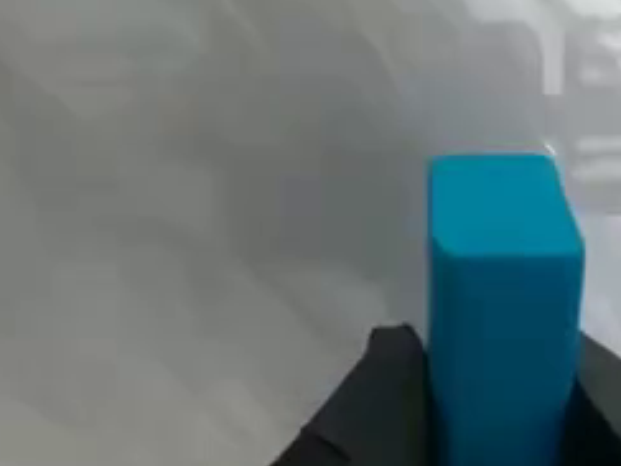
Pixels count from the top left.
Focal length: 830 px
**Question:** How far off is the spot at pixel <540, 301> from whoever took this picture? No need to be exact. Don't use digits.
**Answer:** seventy-six millimetres

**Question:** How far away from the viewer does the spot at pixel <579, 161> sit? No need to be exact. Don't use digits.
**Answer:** one hundred twenty-three millimetres

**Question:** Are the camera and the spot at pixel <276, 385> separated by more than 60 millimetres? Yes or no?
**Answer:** yes

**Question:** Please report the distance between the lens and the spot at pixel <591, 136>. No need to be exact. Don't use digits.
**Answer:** one hundred twenty-two millimetres

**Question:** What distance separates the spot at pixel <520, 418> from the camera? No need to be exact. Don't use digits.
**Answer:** eighty-one millimetres

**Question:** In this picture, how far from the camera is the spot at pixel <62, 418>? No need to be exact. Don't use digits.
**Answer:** one hundred thirty-eight millimetres

